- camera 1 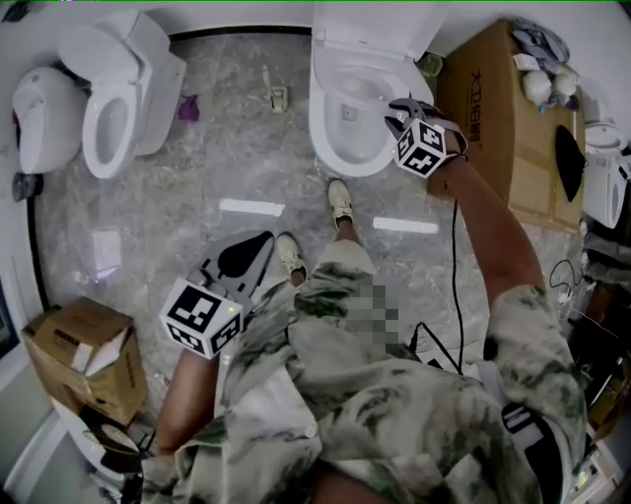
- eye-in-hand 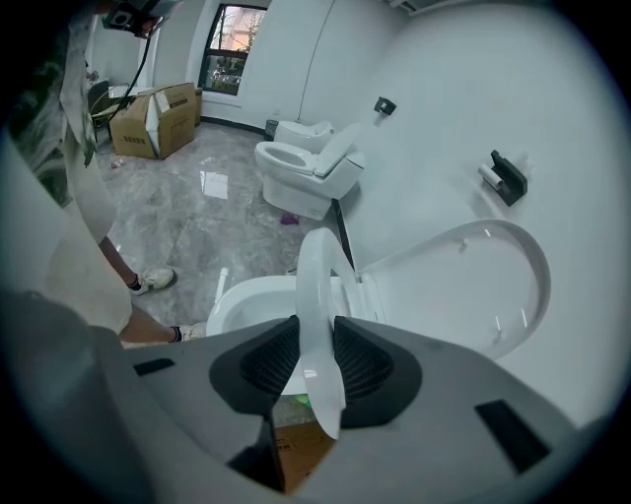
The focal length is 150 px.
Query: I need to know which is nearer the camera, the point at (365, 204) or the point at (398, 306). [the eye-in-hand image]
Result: the point at (398, 306)
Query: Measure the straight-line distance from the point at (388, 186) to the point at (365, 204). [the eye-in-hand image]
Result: 25.3 centimetres
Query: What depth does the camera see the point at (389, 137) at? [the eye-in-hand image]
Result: 95.0 centimetres
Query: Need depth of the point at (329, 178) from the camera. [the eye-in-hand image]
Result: 98.4 centimetres
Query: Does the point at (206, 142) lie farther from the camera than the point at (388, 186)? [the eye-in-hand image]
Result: yes
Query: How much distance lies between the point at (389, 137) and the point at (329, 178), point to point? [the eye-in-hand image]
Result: 61.8 centimetres
